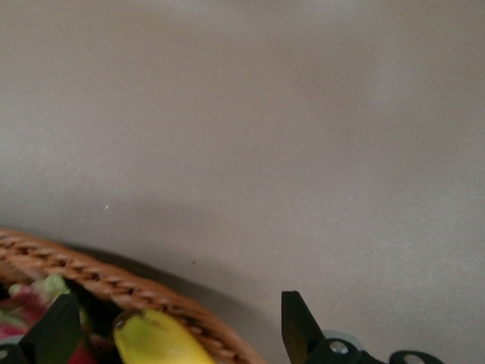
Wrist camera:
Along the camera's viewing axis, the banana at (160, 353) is 0.166 m out.
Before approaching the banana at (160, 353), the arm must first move 0.010 m to the left and 0.028 m down.
